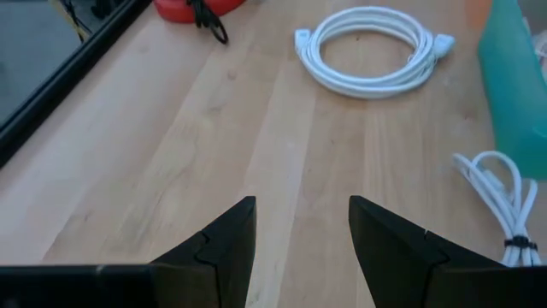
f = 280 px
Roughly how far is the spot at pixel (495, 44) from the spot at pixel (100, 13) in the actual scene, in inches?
Close to 86.5 in.
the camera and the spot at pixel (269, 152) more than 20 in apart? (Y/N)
N
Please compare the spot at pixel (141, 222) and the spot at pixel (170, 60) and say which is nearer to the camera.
The spot at pixel (141, 222), by the look of it.
